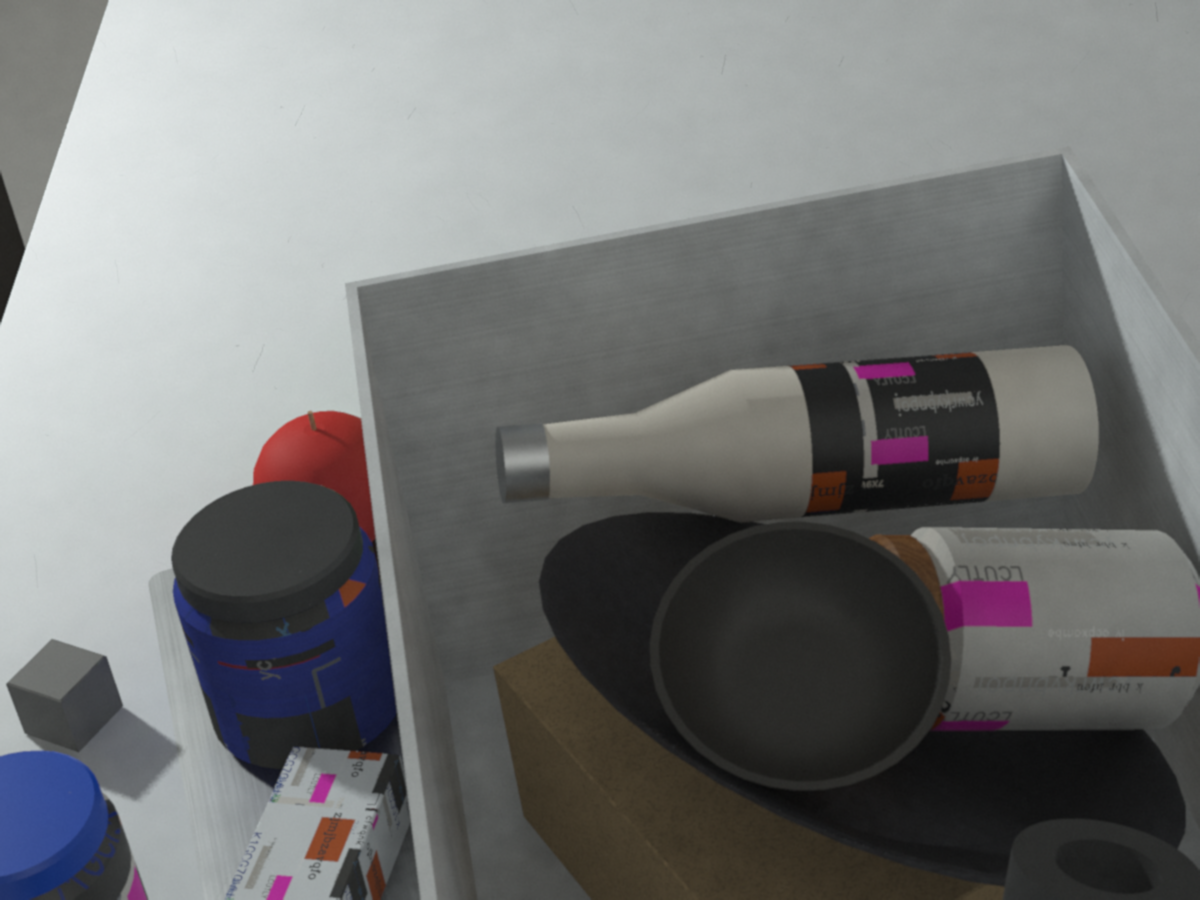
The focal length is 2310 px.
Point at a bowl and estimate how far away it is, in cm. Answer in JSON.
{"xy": [800, 655], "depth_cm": 80.1}
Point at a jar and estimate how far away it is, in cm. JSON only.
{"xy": [285, 621], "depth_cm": 97.4}
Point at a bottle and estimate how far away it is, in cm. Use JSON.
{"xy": [830, 438], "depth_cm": 88.3}
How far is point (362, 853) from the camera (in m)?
0.935
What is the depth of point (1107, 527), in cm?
98.1
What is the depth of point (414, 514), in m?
0.996
